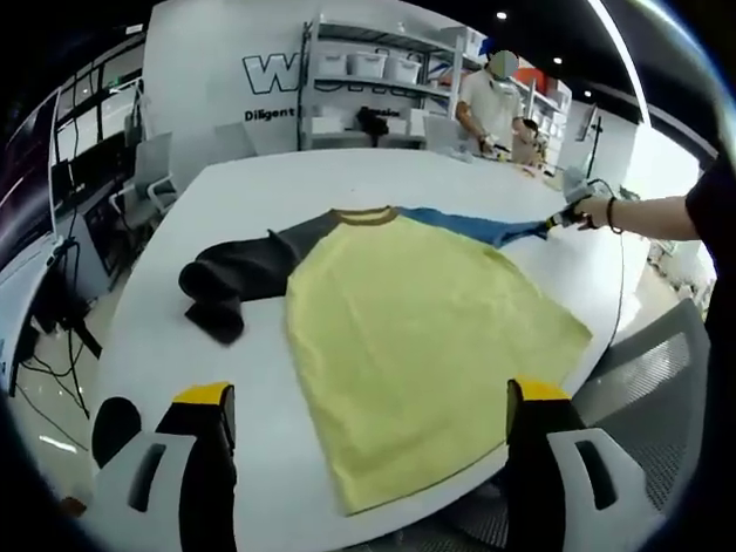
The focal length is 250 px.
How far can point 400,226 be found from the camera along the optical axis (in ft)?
1.432

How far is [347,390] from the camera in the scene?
0.200m

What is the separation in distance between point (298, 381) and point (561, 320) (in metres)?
0.352

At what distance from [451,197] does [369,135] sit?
175.0 centimetres

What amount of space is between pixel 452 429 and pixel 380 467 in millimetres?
69

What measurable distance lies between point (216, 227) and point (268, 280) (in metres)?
0.222

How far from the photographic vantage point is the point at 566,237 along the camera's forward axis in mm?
517

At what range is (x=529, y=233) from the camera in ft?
1.602

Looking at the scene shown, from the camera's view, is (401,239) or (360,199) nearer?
(401,239)

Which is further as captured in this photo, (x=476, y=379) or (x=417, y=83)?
(x=417, y=83)

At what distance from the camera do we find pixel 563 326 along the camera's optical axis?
26.6 centimetres

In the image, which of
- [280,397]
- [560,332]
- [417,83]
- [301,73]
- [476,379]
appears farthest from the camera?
[417,83]

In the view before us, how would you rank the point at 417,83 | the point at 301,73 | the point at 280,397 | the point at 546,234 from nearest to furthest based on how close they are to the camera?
the point at 280,397
the point at 546,234
the point at 301,73
the point at 417,83

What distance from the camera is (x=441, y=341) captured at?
24.8cm

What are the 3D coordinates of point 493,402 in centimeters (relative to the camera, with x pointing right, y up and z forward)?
(11.8, -12.0, 19.1)

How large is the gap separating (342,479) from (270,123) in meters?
2.786

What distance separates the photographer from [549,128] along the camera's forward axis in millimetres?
2875

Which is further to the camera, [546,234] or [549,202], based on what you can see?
[549,202]

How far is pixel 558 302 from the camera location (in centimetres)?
30.5

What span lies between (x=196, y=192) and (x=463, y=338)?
29.94 inches

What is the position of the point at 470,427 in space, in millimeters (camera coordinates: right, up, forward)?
(88, -131, 173)

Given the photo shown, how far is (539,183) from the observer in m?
1.060

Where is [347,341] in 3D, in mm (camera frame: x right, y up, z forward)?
(-20, -65, 241)
